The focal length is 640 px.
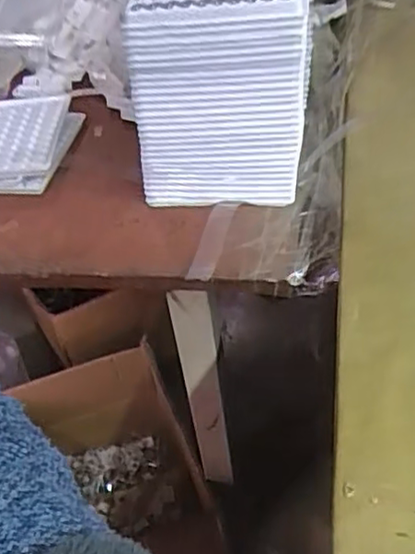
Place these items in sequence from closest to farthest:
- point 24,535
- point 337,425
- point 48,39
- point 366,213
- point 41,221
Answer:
point 24,535
point 337,425
point 366,213
point 41,221
point 48,39

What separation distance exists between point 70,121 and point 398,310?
0.427m

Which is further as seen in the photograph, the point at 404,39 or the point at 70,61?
the point at 70,61

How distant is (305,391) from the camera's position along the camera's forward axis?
123.8cm

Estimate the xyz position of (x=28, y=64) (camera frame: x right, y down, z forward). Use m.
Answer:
(-0.196, -0.222, 0.781)

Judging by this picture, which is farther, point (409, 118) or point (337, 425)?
point (409, 118)

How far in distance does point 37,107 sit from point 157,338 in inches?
19.17

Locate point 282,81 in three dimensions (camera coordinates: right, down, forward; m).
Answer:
(0.056, -0.136, 0.506)

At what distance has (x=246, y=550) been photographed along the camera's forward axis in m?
1.083

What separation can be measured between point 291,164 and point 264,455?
795 millimetres

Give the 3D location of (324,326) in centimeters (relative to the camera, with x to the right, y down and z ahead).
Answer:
(21.5, 9.5, 117.2)

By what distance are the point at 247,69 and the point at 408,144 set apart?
0.134 meters

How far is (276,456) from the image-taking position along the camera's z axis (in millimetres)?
1190

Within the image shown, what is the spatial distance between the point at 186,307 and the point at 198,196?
10.4 centimetres

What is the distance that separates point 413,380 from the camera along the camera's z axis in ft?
1.147

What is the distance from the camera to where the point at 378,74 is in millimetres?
617

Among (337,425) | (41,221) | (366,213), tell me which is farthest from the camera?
(41,221)

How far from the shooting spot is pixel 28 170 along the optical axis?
1.986 feet

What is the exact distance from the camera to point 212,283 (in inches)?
19.41

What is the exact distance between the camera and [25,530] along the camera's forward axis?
10.19 inches

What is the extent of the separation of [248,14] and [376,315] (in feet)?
0.735

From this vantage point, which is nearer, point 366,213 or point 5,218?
point 366,213

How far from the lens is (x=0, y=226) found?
0.591m
